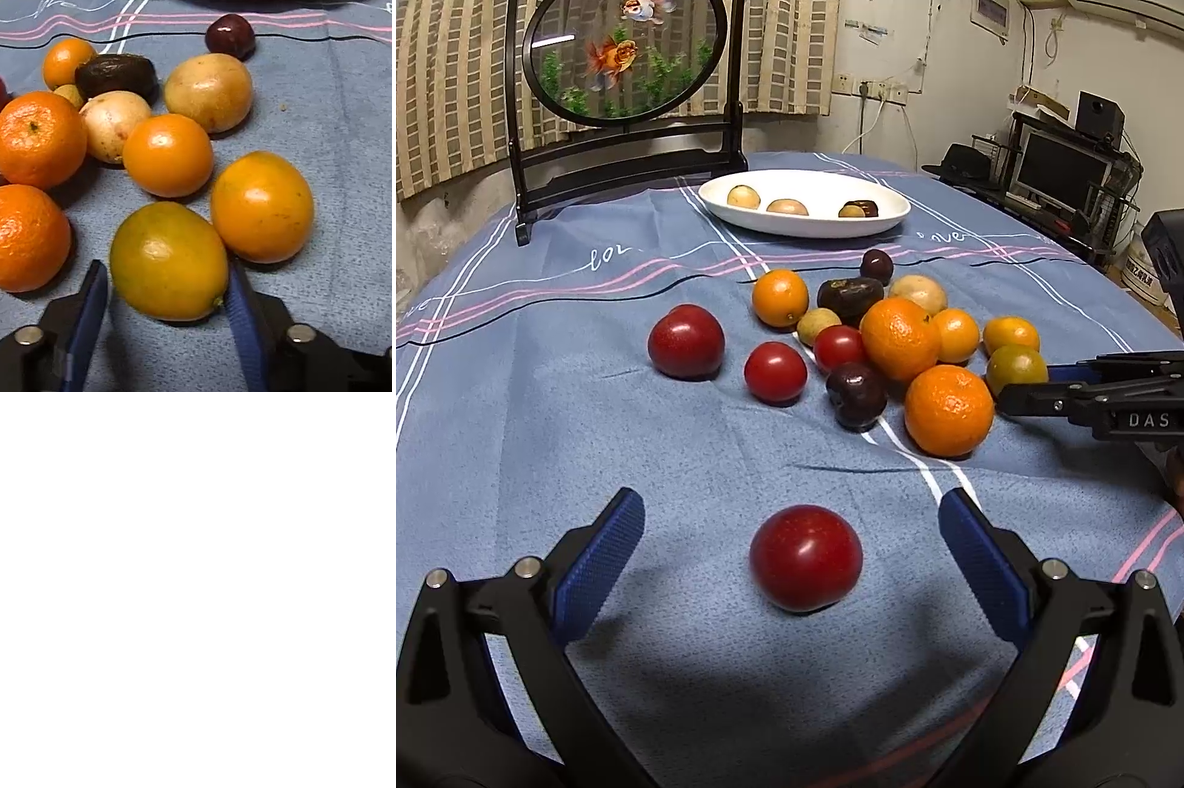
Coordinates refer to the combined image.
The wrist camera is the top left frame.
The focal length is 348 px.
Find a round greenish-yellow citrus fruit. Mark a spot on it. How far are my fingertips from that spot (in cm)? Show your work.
Where the fingertips would meet: pixel (169, 276), depth ≈ 12.9 cm
Round greenish-yellow citrus fruit: pixel (168, 261), depth ≈ 10.0 cm
Forward = object depth - fingertip depth = 10.0 - 12.9 = -2.9 cm
Right of the fingertips ≈ -0.1 cm
Down from the fingertips ≈ -1.3 cm
Straight-line distance = sqrt(forward^2 + right^2 + down^2) = sqrt((-2.9)^2 + (-0.1)^2 + (-1.3)^2) = 3.2 cm
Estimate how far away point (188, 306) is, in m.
0.101
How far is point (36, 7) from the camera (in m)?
0.372
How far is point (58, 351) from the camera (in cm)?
7.3
